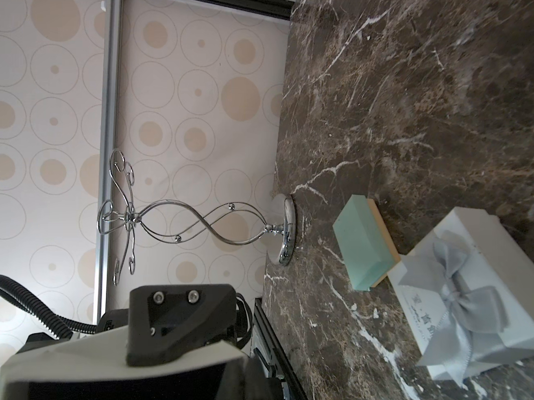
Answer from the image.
Question: Where would you grab the mint box at column 361, row 245, its right or left side, to pull it in toward the middle of the image?
[a] left
[b] right
Answer: [a]

Question: If arms enter from the left and right edges of the photo and the nearer arm always does the grasp, should the right arm take the grey bow?
[a] yes
[b] no
Answer: [a]

Question: Counting pixel columns from the left edge, does the mint box at column 361, row 245 come after the middle column?
[a] no
[b] yes
Answer: [b]

